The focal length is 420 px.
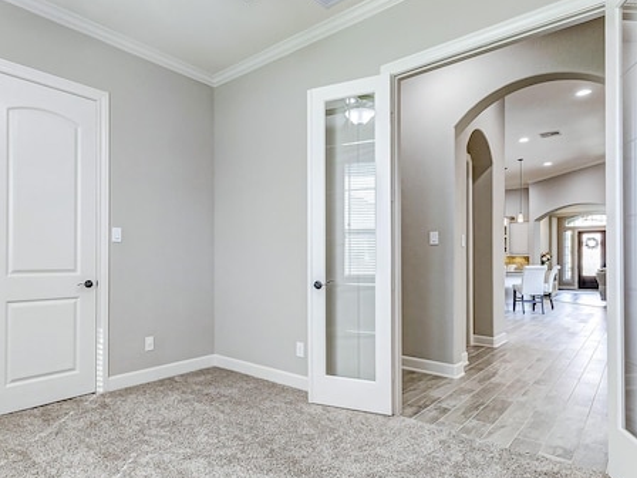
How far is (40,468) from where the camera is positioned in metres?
2.05

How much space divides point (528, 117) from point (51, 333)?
7308 millimetres

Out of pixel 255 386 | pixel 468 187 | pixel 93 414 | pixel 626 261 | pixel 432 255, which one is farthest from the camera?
pixel 468 187

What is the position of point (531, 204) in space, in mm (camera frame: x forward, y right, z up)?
(13489, 6397, 1038)

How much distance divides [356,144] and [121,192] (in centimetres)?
201

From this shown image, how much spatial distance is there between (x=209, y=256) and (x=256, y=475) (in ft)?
8.41

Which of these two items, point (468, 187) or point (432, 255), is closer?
point (432, 255)

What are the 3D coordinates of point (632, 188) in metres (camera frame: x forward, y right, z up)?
(2.13, 1.46, 0.23)

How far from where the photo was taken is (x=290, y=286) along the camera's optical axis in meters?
3.70

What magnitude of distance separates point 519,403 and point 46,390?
11.8 ft

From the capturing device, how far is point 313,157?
130 inches

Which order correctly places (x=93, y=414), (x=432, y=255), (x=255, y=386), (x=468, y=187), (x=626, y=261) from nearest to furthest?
1. (x=626, y=261)
2. (x=93, y=414)
3. (x=255, y=386)
4. (x=432, y=255)
5. (x=468, y=187)

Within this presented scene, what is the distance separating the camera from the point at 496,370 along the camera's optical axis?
4.32 m

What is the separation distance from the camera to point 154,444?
2382mm

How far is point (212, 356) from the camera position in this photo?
13.8 ft

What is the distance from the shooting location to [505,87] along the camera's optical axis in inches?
161

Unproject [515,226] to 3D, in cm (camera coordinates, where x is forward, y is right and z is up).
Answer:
(1405, 620, 36)

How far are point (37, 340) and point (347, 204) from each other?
253 cm

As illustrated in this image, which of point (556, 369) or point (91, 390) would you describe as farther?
point (556, 369)

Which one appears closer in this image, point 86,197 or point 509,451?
point 509,451

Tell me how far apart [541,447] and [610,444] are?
44cm

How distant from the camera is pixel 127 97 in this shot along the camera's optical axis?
11.8 feet

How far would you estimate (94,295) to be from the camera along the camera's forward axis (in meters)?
3.30
